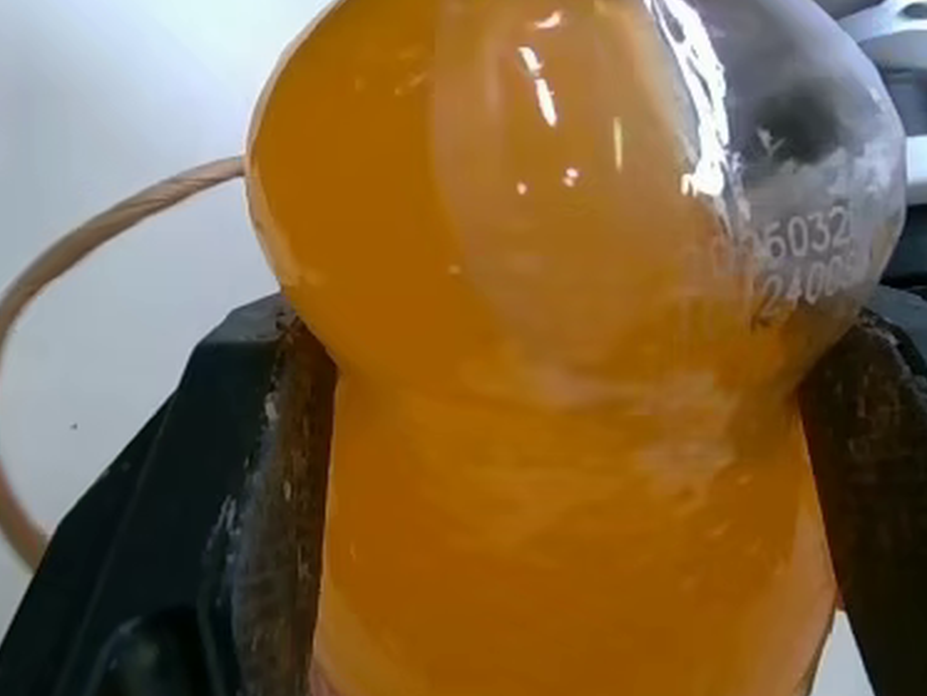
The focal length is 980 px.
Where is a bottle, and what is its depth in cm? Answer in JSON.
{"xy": [577, 172], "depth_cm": 7.1}
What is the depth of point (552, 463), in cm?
8.1
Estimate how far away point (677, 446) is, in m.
0.080
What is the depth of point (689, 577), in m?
0.086
